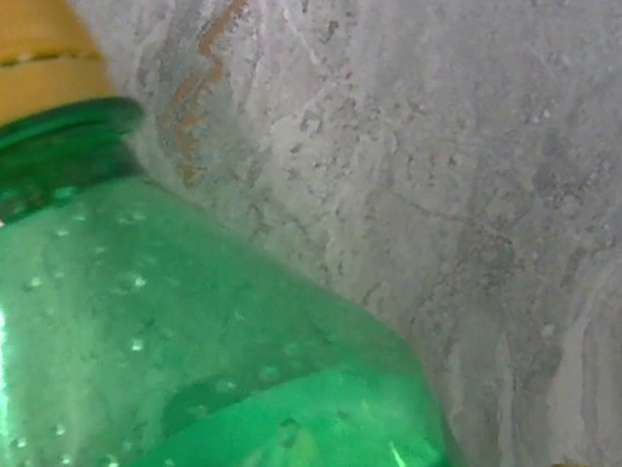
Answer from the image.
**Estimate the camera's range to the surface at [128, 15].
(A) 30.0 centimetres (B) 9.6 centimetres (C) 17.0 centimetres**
B

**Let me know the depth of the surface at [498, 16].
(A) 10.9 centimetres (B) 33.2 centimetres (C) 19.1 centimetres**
A

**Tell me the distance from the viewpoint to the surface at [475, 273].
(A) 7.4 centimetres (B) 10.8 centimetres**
B

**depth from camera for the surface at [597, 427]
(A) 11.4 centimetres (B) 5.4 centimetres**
A

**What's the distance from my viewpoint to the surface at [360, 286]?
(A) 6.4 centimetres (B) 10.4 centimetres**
B

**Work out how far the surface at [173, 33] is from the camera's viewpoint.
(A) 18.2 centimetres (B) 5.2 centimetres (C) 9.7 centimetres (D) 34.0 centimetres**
C

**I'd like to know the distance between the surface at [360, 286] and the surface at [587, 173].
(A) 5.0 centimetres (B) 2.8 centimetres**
A

